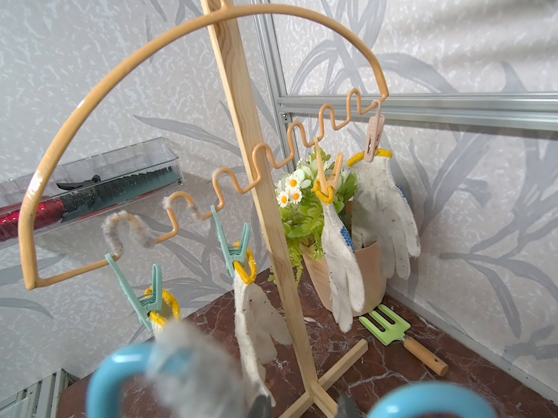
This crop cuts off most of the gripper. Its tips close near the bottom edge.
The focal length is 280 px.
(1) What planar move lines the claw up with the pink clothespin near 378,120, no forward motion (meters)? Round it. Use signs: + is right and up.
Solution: (0.10, 0.06)
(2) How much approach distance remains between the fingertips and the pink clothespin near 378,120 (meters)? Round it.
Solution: 0.35
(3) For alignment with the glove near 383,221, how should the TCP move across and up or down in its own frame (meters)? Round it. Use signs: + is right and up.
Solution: (0.13, -0.08)
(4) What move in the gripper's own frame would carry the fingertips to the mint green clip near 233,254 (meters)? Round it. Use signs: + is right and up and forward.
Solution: (-0.07, -0.05, 0.19)
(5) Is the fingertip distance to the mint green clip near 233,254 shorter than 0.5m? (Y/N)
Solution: Y
